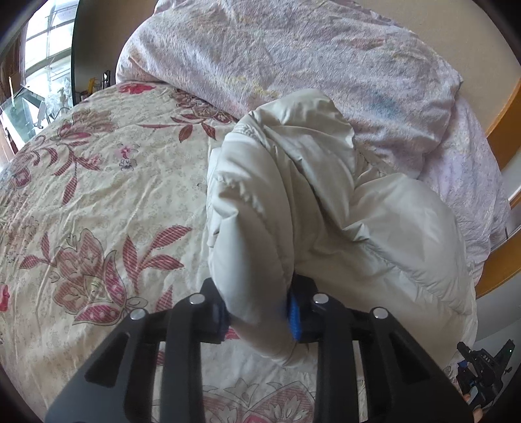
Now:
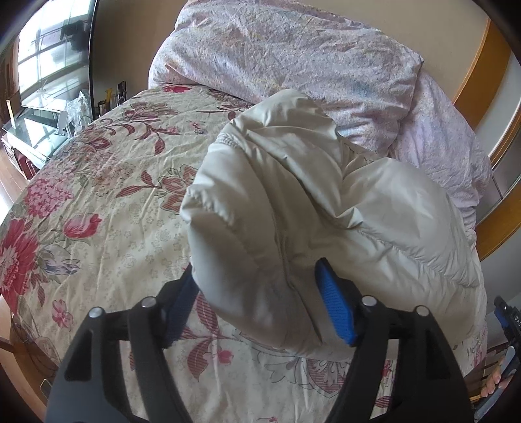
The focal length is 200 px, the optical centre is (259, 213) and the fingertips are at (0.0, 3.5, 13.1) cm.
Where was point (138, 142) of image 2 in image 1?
[53, 180]
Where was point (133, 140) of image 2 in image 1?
[49, 176]
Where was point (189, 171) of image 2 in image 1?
[88, 242]
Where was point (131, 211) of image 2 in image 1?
[29, 294]
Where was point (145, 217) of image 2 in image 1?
[40, 307]
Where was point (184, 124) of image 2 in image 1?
[112, 149]
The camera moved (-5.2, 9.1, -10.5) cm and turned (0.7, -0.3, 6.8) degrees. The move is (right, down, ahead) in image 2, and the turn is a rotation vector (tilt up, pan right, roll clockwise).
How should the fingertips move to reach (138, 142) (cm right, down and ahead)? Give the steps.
Same point in image 1: (53, 180)
Lens distortion: too large to triangulate
Depth: about 22.8 cm
Right of the camera: about -16.7 cm
Down from the camera: about -9.8 cm
From the fingertips = (right, down, depth) - fingertips = (-16.7, -9.8, 22.8) - (0.0, 3.5, 13.1) = (-16.7, -13.3, 9.7) cm
Between the fingers? no
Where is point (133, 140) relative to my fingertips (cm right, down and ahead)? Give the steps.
Same point in image 1: (49, 176)
Lens distortion: too large to triangulate
Depth: about 22.7 cm
Right of the camera: about -17.7 cm
Down from the camera: about -10.2 cm
From the fingertips = (right, down, depth) - fingertips = (-17.7, -10.2, 22.7) - (0.0, 3.5, 13.1) = (-17.7, -13.7, 9.6) cm
Between the fingers? no
